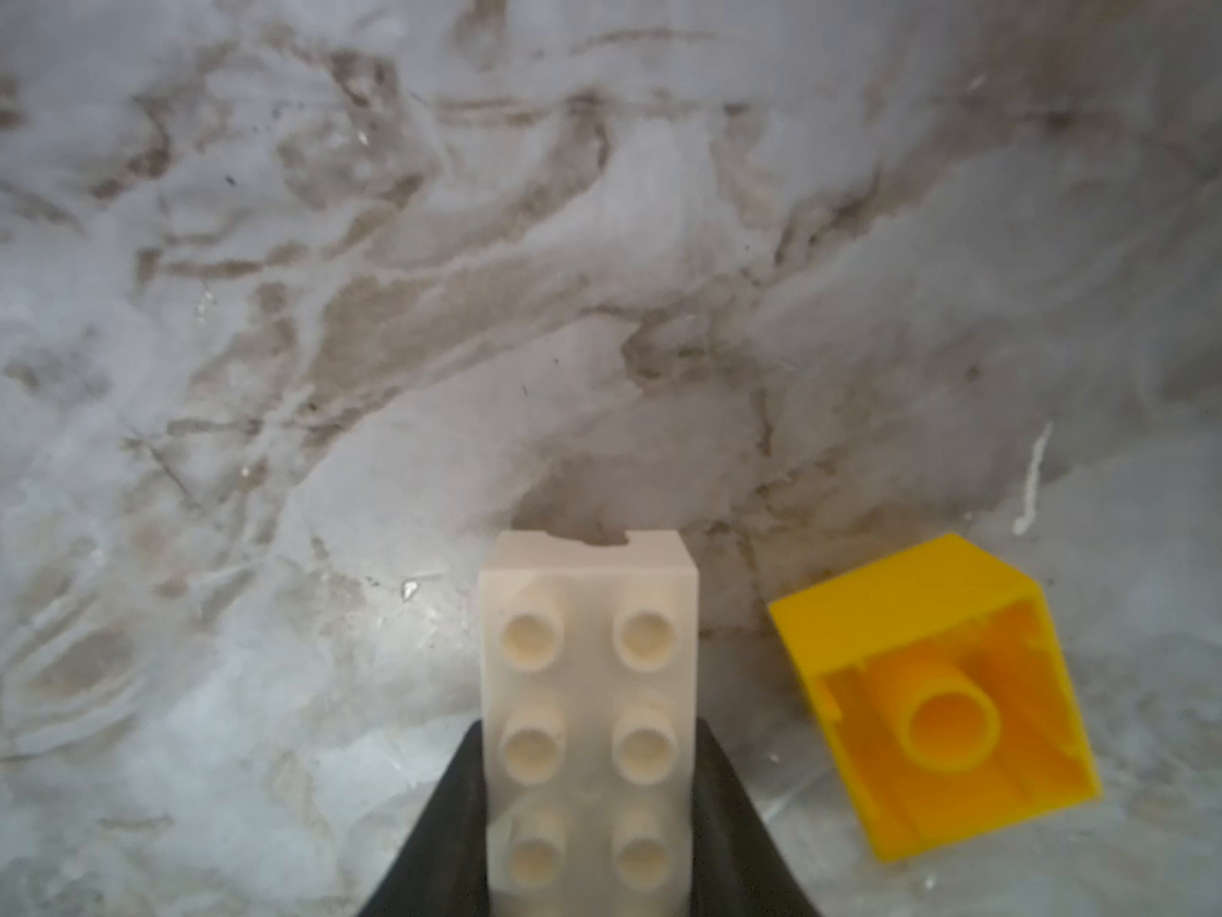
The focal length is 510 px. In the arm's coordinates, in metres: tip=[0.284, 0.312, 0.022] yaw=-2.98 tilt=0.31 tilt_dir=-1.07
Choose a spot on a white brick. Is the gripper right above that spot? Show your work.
White brick: pixel (587, 714)
Where the gripper would land: (594, 748)
Offset right in the picture: about 0.001 m
Offset up in the picture: about 0.019 m
Picture right, in the arm's axes = (cos(yaw), sin(yaw)) = (cos(-2.98), sin(-2.98)) = (-0.987, -0.161)
Picture up, in the arm's axes = (-sin(yaw), cos(yaw)) = (0.161, -0.987)
Move = offset right * picture right + offset up * picture up = 0.001 * (-0.987, -0.161) + 0.019 * (0.161, -0.987) = (0.002, -0.019) m
New position = tip + move = (0.284, 0.312) + (0.002, -0.019) = (0.286, 0.293) m
Length of the move = sqrt(0.002^2 + (-0.019)^2) = 0.019 m
Lined up (within 0.02 m)? 0.019 < 0.02, so yes
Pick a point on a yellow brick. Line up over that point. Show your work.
Yellow brick: pixel (940, 698)
Where the gripper would land: (594, 748)
Offset right in the picture: about 0.051 m
Offset up in the picture: about 0.022 m
Picture right, in the arm's axes = (cos(yaw), sin(yaw)) = (cos(-2.98), sin(-2.98)) = (-0.987, -0.161)
Picture up, in the arm's axes = (-sin(yaw), cos(yaw)) = (0.161, -0.987)
Move = offset right * picture right + offset up * picture up = 0.051 * (-0.987, -0.161) + 0.022 * (0.161, -0.987) = (-0.047, -0.030) m
New position = tip + move = (0.284, 0.312) + (-0.047, -0.030) = (0.237, 0.282) m
Length of the move = sqrt((-0.047)^2 + (-0.030)^2) = 0.056 m
Lined up before moving (within 0.02 m)? 0.056 >= 0.02, so no
